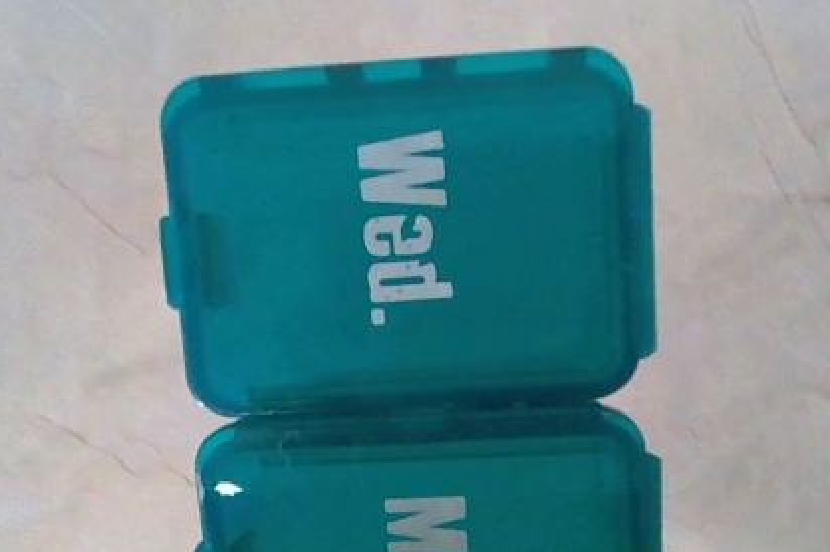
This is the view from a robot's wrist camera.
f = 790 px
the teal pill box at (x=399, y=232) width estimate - 2.8 centimeters.
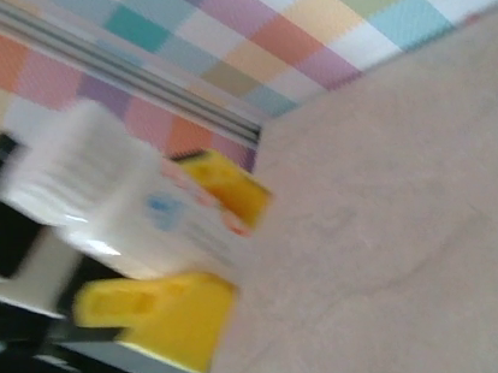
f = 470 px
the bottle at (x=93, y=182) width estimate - 4.1 centimeters.
